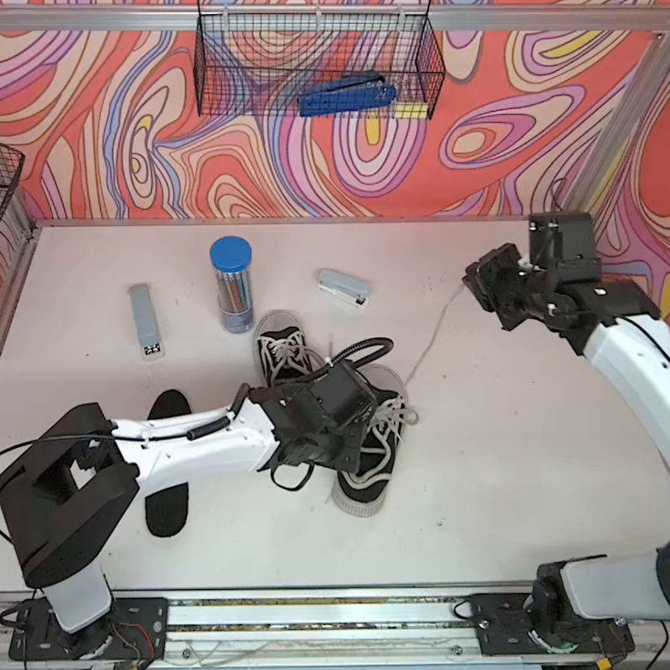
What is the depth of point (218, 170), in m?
1.160
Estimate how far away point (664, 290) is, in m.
0.974
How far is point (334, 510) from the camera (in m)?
0.850
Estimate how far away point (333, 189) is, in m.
1.214
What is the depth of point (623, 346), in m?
0.524
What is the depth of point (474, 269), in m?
0.727
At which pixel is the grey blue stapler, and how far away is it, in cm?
(351, 290), 106.4 cm
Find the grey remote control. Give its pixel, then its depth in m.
(148, 329), 0.976 m
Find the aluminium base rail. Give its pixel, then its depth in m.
(285, 649), 0.740 m
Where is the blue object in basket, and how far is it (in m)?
(373, 91), 0.882 m
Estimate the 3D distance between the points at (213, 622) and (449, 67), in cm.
95.6
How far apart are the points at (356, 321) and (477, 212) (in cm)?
42.0
